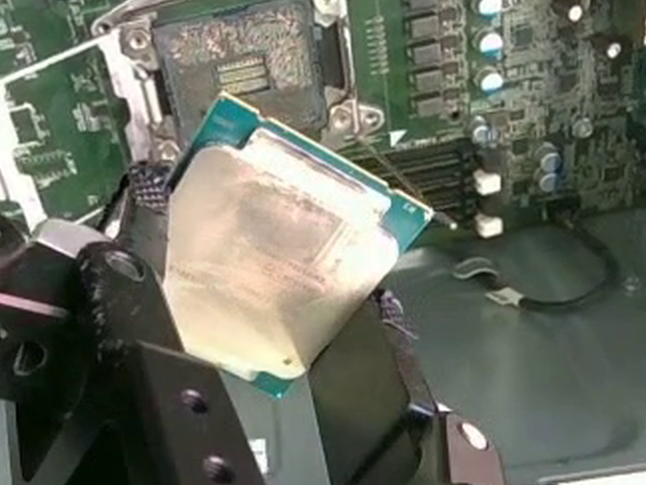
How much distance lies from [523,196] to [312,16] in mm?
119

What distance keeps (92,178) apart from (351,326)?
203 mm

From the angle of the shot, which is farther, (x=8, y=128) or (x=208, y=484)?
(x=8, y=128)

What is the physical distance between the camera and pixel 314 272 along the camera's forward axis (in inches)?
5.82

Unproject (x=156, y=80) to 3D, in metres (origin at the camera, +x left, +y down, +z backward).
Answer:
(0.063, -0.061, -0.301)

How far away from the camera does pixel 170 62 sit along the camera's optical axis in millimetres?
301

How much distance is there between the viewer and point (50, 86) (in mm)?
303

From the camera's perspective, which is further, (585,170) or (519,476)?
(585,170)

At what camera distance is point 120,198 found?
5.43 inches

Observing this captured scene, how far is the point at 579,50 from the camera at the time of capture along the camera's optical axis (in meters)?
0.322

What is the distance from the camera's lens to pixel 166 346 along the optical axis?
9.5 centimetres

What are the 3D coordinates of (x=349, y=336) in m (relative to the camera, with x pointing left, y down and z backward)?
(-0.005, 0.018, -0.151)

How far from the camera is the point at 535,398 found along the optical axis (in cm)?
27.6

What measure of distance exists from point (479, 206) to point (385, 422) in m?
0.217

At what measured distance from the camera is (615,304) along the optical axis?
309 millimetres

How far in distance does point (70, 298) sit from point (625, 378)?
22.0 centimetres

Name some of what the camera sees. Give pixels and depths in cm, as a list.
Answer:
- cpu cover (138, 88): 29.9 cm
